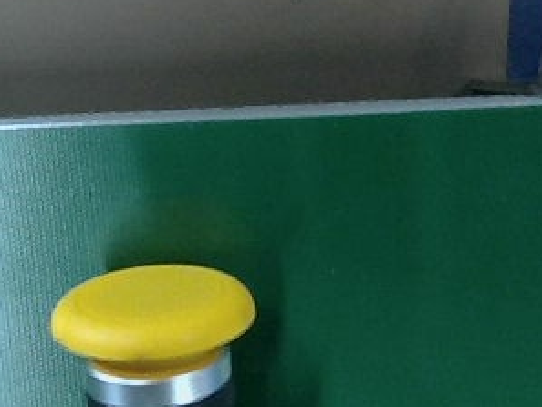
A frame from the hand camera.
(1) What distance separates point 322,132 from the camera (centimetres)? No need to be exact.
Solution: Point 322,132 sits about 18 centimetres away.
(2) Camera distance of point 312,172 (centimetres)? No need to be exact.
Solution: Around 18 centimetres.
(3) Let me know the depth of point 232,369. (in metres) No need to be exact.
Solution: Looks like 0.19 metres.
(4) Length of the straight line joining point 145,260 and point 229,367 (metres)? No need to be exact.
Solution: Just about 0.03 metres.
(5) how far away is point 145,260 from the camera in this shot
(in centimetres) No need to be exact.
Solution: Close to 18 centimetres.
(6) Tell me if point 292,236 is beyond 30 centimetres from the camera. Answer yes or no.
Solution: No
